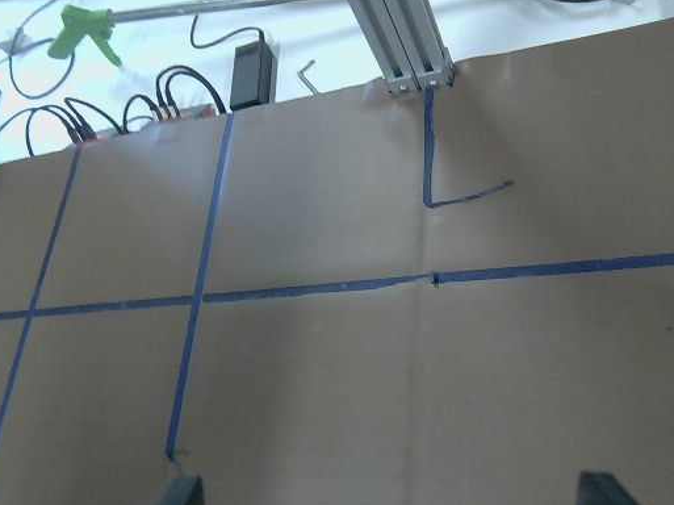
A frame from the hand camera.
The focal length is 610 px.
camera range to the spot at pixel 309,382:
55 cm
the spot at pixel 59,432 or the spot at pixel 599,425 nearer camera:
the spot at pixel 599,425
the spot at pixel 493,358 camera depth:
49 cm
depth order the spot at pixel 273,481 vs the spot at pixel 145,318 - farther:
the spot at pixel 145,318
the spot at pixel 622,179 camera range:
51 cm
